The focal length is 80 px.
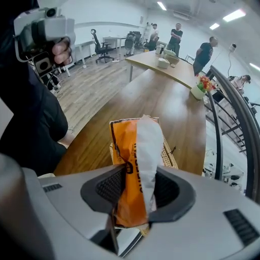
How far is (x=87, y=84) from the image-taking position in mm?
1598

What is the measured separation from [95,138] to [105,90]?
5.137 feet

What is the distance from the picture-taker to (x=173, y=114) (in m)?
0.399

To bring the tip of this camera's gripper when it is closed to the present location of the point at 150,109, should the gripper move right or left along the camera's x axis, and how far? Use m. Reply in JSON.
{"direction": "right", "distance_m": 0.100}

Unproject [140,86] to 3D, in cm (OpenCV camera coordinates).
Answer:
(6.6, -30.1, 47.7)

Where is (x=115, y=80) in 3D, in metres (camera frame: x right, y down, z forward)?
(-0.395, -1.217, 1.705)

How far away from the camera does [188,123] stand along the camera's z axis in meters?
0.381

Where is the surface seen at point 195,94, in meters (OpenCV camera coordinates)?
(0.563, -0.311, 0.487)

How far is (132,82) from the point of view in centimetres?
48.7

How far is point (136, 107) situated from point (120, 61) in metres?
3.041

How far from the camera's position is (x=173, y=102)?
1.446 feet

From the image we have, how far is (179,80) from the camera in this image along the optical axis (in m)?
0.568

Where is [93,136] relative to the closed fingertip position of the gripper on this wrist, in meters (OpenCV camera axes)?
(-0.165, -0.026, 0.211)

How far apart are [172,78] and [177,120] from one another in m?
0.508

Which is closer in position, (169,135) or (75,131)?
(169,135)

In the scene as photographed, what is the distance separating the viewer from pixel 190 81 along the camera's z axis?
23.61 inches

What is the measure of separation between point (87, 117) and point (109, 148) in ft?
3.852

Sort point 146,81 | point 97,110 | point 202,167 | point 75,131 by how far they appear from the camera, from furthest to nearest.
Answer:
point 97,110
point 75,131
point 146,81
point 202,167

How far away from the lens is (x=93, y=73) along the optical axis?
5.910ft

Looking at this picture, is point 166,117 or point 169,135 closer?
point 169,135

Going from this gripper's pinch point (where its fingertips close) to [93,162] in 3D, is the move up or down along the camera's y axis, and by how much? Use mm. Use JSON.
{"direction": "down", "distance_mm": 74}

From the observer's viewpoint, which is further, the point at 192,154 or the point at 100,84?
the point at 100,84

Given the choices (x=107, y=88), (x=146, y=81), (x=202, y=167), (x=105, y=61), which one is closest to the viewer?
(x=202, y=167)

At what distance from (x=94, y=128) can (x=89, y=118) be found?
1062 millimetres

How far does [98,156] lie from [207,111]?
2266 mm

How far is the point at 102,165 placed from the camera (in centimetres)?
27.6

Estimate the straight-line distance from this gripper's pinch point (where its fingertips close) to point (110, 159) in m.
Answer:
0.206
